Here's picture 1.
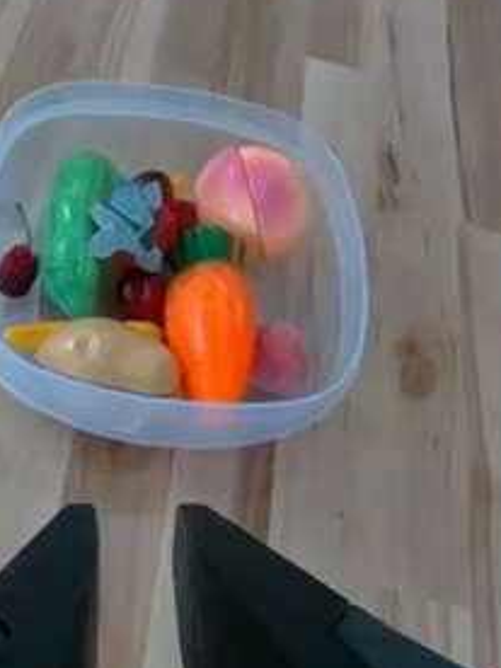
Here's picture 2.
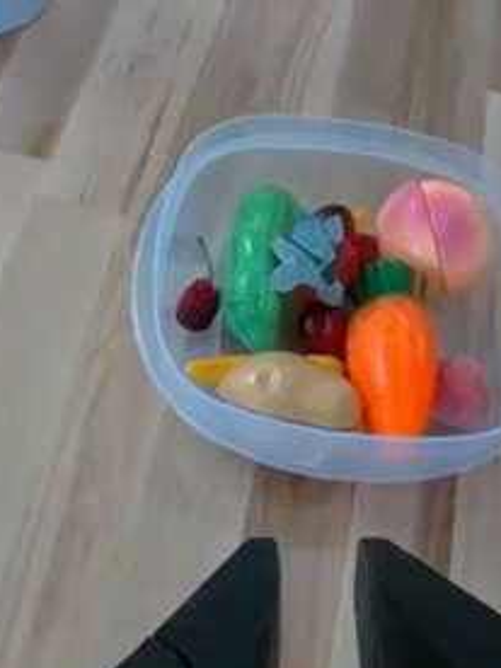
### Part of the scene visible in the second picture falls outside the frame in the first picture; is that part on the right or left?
left

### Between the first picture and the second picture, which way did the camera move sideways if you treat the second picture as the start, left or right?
right

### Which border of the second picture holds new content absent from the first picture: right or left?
left

